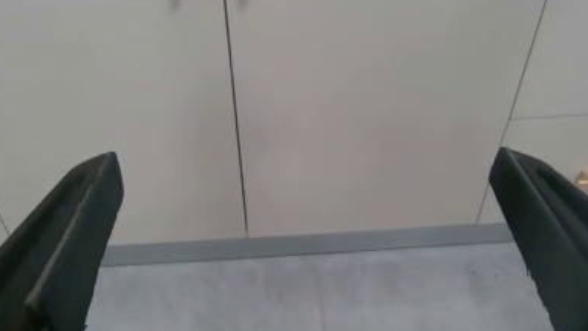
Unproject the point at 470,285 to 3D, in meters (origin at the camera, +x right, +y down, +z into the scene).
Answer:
(0.341, 0.234, 0.972)

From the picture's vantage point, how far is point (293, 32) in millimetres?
672

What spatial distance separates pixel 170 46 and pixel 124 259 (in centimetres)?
51.1

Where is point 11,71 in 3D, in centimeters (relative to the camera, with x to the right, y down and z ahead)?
(-38.0, -12.6, 66.0)

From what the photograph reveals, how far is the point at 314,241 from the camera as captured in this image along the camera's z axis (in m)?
1.021

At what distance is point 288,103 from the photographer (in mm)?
743

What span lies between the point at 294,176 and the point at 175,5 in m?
0.337

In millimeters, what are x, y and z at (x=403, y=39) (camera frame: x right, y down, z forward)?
(147, -170, 695)

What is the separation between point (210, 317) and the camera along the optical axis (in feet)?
3.025

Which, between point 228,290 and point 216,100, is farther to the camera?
point 228,290

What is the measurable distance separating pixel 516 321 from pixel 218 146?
62.5cm

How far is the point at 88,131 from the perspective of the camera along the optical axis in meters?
0.735

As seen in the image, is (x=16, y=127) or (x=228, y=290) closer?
(x=16, y=127)

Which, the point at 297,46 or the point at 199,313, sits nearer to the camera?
the point at 297,46

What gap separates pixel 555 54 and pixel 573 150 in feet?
0.693

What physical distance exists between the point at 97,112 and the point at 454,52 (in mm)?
513

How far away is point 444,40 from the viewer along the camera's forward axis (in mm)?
701

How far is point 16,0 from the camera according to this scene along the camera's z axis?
603mm

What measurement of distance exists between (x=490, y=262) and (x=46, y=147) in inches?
33.29

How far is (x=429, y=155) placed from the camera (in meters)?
0.834

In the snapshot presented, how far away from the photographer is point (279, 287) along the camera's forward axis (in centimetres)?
97.5
